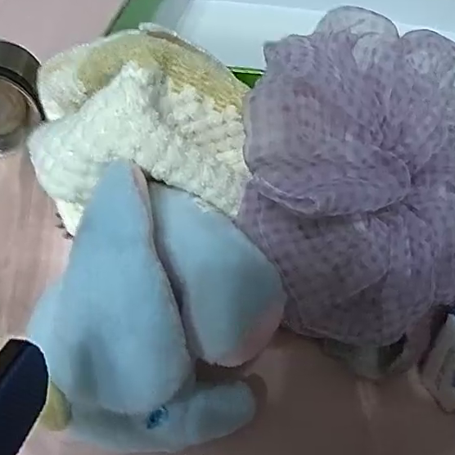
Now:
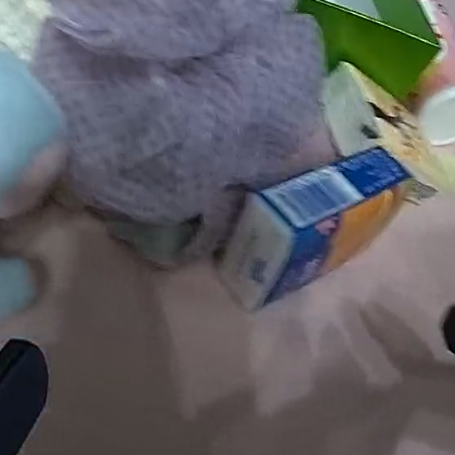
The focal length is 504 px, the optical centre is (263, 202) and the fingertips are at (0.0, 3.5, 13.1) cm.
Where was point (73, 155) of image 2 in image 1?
[289, 301]
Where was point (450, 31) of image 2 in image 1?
out of view
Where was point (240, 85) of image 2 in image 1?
[433, 220]
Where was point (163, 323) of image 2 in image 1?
[373, 427]
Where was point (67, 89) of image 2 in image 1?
[276, 242]
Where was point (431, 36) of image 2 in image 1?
out of view
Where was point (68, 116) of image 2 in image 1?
[281, 267]
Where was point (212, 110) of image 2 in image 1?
[410, 247]
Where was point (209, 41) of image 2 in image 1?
[401, 185]
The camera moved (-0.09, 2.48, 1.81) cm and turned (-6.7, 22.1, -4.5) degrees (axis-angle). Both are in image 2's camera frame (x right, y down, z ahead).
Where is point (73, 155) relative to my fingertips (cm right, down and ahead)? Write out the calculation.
Same point in image 1: (289, 301)
Lens distortion: noticeable, but triangulation still works here
Corrected for the turn = (289, 301) rotated by (6.7, -22.1, 4.5) degrees = (83, 238)
Parallax in y = 238 - 155 = 83 px
Pixels from centre = 238 - 202 = 36 px
Depth = (focal length · move down - pixels from centre · move ahead) / parallax = (504 · 2.48 - 36 · 1.81) / 83 = (1249.92 - 65.16) / 83 = 1184.76 / 83 = 14.3 cm
Right of the camera ≈ -5.7 cm
Down from the camera ≈ -1.4 cm
Offset = (right, down, depth) - fingertips = (-5.7, -1.4, 14.3) - (0.0, 3.5, 13.1) = (-5.7, -4.9, 1.2) cm
Is that point where the fingertips would close? no
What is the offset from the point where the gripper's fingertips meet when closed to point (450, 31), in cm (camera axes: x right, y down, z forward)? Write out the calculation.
Same point in image 1: out of view, so can't triangulate
Depth by eye ≈ 30.6 cm
Right of the camera ≈ 12.5 cm
Down from the camera ≈ -11.4 cm
Offset = (right, down, depth) - fingertips = (12.5, -11.4, 30.6) - (0.0, 3.5, 13.1) = (12.5, -14.9, 17.5) cm
Is that point where the fingertips would close? no
